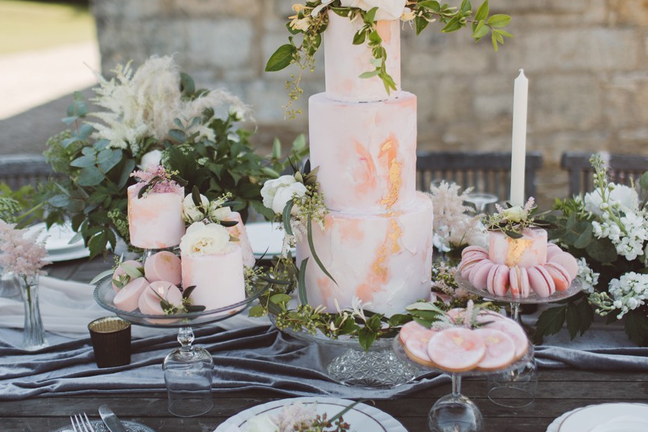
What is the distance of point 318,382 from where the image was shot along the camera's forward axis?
150 cm

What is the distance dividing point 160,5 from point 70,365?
2630mm

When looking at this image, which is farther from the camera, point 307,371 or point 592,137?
point 592,137

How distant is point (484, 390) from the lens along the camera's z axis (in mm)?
1436

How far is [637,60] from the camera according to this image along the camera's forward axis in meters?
3.88

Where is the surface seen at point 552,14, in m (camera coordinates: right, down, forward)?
(1.12, -0.99, 3.83)

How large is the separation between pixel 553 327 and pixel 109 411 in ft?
2.82

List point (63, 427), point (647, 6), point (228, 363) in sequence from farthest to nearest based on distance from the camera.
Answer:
point (647, 6) → point (228, 363) → point (63, 427)

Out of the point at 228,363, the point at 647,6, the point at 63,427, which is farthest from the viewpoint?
the point at 647,6

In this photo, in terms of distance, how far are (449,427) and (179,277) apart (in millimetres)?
514

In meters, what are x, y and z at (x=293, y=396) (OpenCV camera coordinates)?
(-0.06, 0.33, 1.45)

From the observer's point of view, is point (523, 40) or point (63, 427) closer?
point (63, 427)

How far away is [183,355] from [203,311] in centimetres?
16

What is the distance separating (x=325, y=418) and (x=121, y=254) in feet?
2.52

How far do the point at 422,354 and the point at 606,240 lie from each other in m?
0.61

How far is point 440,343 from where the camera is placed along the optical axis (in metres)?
1.18

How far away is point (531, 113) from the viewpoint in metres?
3.99

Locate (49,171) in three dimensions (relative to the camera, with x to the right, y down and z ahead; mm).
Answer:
(-936, -153, 2671)

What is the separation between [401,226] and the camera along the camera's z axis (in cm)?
142

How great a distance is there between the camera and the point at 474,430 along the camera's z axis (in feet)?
4.20

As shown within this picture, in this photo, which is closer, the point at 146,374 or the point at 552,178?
the point at 146,374

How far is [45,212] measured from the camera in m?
1.99

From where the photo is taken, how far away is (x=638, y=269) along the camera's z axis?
1584 mm
